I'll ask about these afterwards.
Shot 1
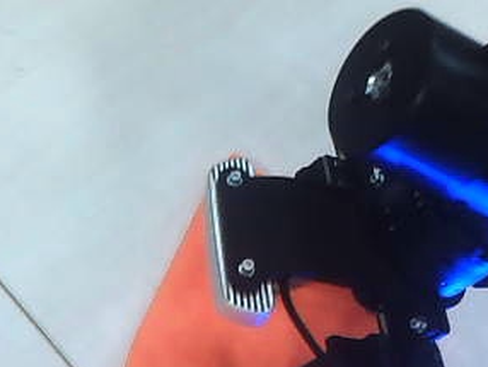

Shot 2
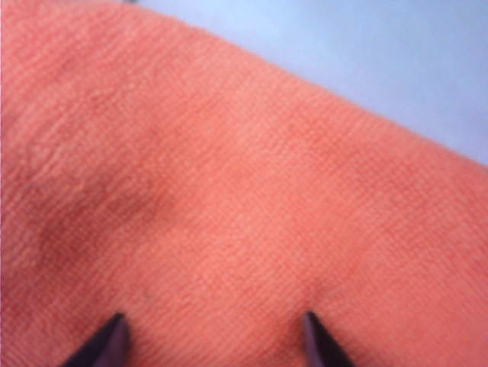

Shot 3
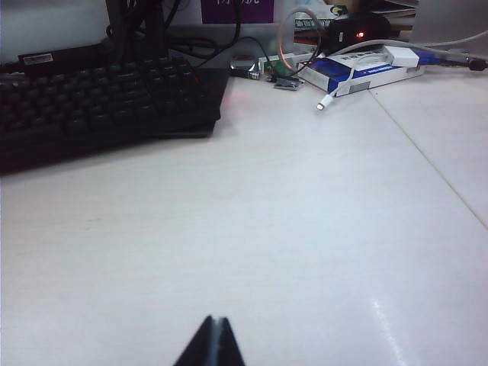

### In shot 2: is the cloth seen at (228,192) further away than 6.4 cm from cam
Yes.

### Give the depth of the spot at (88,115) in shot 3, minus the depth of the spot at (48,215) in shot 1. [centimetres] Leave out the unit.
-11

